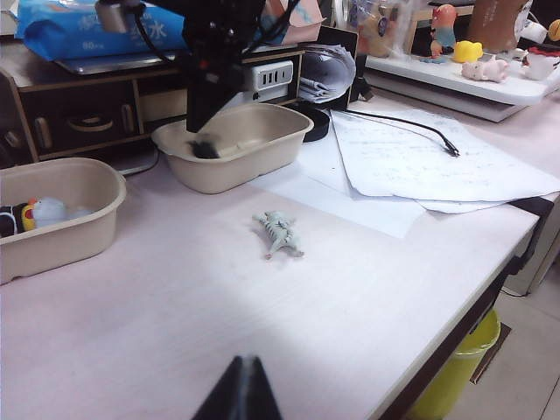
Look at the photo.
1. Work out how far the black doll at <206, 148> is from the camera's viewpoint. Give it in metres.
0.487 m
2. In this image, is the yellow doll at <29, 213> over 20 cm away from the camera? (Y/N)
Y
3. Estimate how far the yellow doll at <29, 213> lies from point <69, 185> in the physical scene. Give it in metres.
0.059 m
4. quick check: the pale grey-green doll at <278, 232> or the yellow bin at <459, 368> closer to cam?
The pale grey-green doll
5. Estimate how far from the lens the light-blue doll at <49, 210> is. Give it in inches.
12.6 in
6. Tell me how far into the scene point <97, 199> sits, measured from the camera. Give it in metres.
0.370 m
